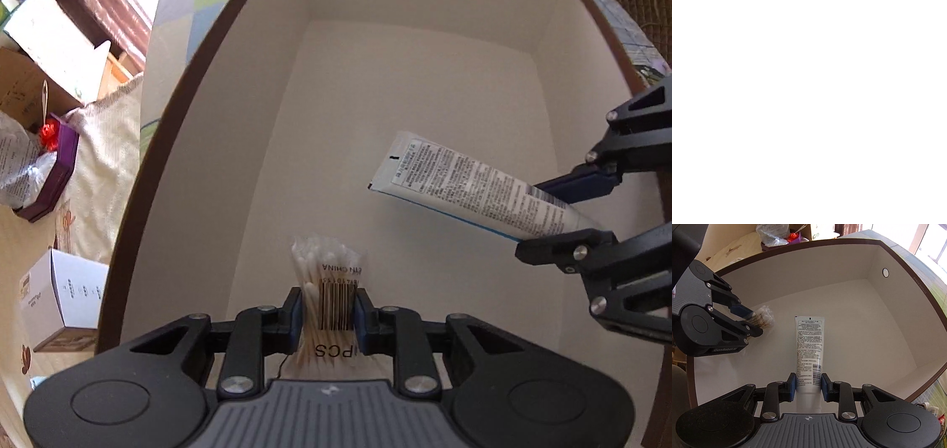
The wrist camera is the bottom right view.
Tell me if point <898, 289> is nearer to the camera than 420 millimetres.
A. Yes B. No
A.
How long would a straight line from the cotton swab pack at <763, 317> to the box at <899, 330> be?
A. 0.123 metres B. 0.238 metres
B.
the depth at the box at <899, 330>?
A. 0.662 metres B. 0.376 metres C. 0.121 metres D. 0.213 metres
D.
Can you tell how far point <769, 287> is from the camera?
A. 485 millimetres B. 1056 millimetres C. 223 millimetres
C.
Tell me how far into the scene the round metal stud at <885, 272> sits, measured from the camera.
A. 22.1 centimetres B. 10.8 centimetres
A.
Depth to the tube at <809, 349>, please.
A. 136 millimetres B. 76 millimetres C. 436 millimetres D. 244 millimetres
A.
